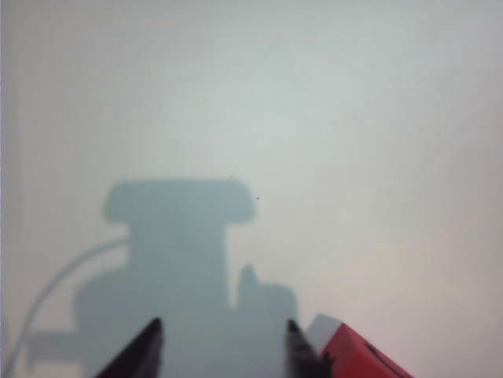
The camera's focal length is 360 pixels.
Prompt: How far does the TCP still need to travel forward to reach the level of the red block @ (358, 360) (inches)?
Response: 1.3 in or so.

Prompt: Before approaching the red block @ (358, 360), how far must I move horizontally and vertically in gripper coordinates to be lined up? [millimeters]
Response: It's 51 mm to the right and 56 mm down.

